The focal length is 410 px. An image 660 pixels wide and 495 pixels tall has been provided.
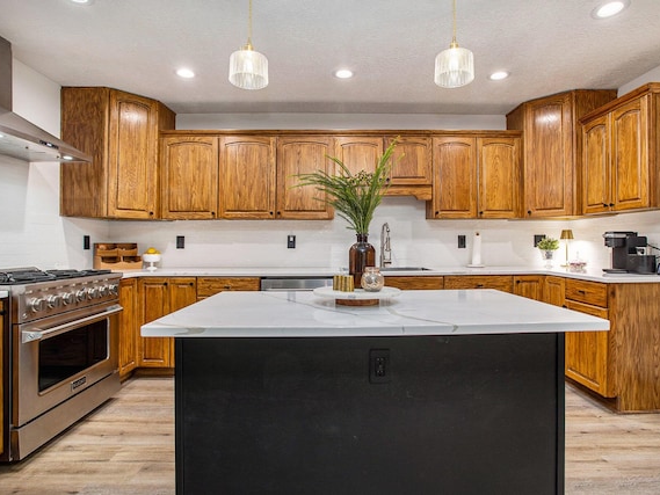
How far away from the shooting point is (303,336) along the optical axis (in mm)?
1288

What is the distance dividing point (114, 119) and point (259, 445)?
311 cm

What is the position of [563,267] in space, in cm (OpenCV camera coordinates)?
(229, 19, 394)

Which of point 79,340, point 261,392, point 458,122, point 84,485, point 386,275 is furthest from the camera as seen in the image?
point 458,122

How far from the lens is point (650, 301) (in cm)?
271

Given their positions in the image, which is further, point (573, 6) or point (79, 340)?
point (79, 340)

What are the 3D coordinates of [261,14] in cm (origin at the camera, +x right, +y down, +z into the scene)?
(-40, -136, 239)

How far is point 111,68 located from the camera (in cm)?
312

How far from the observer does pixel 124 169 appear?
3547 mm

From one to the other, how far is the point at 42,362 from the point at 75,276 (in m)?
0.56

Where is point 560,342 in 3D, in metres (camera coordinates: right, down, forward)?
(0.85, 0.35, 1.48)

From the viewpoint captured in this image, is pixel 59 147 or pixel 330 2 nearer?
pixel 330 2

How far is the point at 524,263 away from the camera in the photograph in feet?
13.5

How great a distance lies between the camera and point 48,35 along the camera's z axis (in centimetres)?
264

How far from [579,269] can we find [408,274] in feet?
4.90

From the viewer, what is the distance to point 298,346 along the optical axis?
1442 millimetres

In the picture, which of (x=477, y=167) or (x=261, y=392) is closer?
(x=261, y=392)

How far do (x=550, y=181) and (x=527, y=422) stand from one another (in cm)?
275

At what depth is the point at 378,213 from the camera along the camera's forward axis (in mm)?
4124

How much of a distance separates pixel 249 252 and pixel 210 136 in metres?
1.16

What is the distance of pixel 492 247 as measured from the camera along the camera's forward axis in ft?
13.5

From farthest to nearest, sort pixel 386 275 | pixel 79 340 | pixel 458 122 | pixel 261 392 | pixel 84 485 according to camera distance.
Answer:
pixel 458 122
pixel 386 275
pixel 79 340
pixel 84 485
pixel 261 392

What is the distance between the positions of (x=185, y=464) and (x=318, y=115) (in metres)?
3.43
